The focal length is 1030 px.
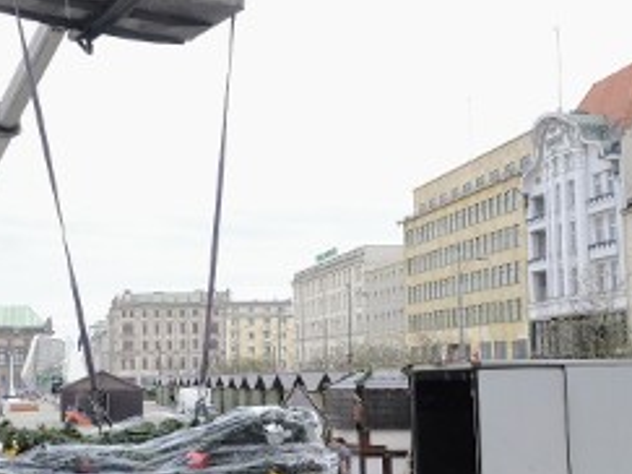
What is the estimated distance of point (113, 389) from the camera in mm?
32965

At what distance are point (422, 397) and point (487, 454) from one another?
2.52 m

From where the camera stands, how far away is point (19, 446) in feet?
17.3

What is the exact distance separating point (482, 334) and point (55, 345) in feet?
159

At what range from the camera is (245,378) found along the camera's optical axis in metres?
48.2

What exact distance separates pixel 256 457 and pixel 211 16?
3135mm

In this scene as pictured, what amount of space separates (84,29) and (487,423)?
6460 mm

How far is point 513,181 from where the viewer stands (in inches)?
3038

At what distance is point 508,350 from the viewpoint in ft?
254

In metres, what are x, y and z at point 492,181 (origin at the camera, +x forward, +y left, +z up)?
(80.45, -12.74, 4.03)

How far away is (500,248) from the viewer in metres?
79.0

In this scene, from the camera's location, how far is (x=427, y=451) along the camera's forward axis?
13.6 metres

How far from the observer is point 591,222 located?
6526 centimetres

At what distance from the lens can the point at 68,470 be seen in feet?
16.5

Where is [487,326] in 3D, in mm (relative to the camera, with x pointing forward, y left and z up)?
(81466, -12674, -6919)

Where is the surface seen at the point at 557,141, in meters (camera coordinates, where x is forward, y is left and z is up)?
(69.64, -14.94, 5.90)
